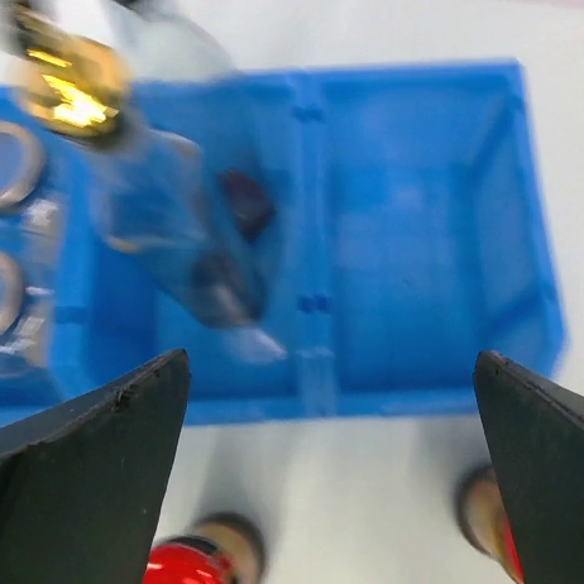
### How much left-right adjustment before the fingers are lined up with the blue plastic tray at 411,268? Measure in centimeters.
right: 6.6 cm

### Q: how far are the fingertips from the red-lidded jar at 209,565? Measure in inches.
roughly 6.3 in

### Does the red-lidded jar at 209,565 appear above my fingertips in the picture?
no

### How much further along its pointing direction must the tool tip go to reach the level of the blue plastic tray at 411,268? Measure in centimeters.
roughly 20.8 cm

